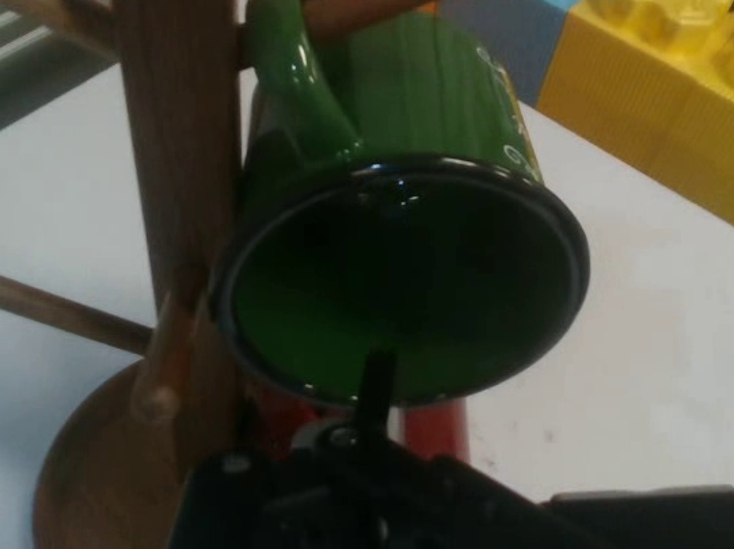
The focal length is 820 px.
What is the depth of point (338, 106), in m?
0.182
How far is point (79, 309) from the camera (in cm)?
26.4
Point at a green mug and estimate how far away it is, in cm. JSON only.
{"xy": [402, 229], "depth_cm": 25.8}
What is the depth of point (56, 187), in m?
0.478
